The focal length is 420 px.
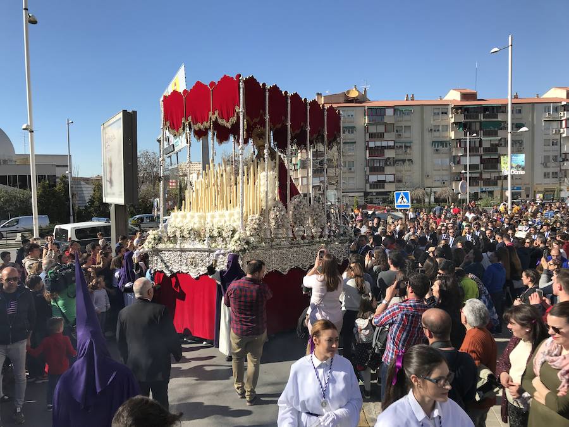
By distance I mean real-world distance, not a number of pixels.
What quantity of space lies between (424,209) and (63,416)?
4392 centimetres

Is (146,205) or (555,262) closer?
(555,262)

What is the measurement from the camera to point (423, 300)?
4.36 meters

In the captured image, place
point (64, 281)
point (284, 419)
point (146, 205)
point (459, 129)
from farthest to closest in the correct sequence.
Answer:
point (459, 129) > point (146, 205) > point (64, 281) > point (284, 419)

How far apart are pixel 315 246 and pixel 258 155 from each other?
2.93m

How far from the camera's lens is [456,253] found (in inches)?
291

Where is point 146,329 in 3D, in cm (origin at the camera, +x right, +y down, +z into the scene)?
(-133, 111, 404)

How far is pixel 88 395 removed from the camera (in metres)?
2.69

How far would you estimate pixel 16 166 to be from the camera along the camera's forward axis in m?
46.2

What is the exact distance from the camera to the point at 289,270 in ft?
25.0

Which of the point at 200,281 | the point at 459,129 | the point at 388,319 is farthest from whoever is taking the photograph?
the point at 459,129

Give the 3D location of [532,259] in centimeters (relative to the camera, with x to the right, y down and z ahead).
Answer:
(547, 102, 929)

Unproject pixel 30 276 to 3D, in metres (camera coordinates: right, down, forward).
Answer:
(-3.46, 0.86, 5.71)

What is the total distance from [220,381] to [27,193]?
35523 millimetres

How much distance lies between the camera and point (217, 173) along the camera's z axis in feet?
28.0

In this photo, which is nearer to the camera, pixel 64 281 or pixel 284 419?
pixel 284 419

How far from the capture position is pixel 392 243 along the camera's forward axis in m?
10.1

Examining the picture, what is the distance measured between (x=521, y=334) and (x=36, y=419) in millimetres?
5090

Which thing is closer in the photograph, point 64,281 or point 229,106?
point 64,281

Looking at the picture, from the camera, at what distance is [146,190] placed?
44000 millimetres

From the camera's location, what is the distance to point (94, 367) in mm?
2730

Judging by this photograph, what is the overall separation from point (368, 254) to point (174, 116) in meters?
4.79

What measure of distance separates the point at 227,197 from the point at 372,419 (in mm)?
5298
